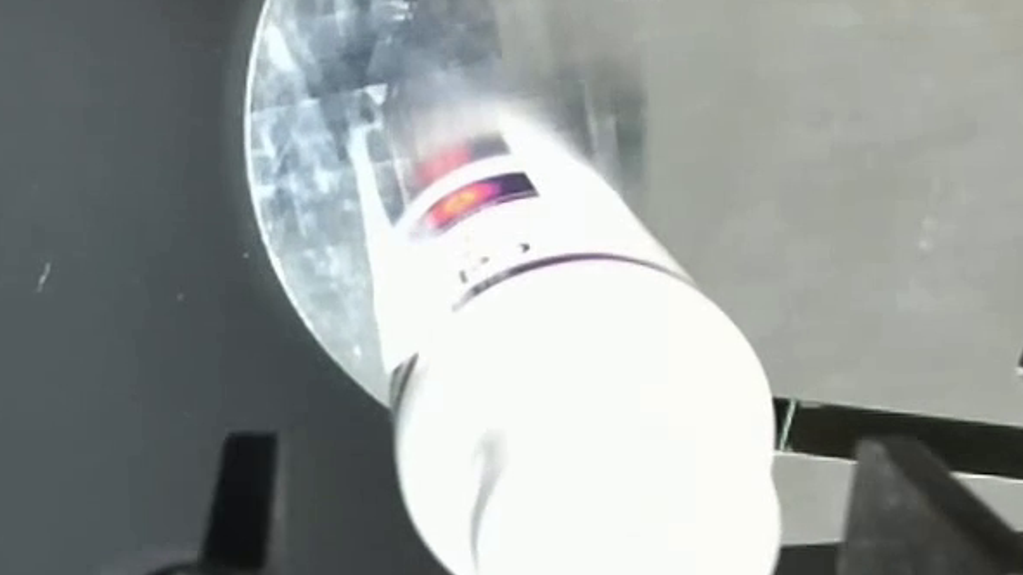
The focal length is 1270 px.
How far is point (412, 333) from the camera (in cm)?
19.9
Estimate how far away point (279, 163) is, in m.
0.246
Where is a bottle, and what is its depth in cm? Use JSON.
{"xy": [598, 449], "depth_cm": 16.5}
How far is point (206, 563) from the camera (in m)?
0.126
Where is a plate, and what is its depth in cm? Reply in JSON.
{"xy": [871, 151], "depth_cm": 24.6}
